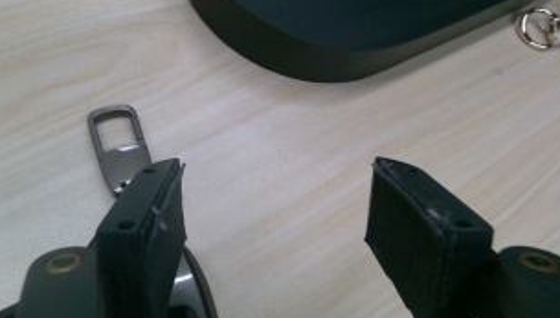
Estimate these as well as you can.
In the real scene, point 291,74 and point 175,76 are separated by 0.059 meters, point to point.
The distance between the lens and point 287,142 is 0.196 meters.
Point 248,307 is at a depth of 0.162 meters.
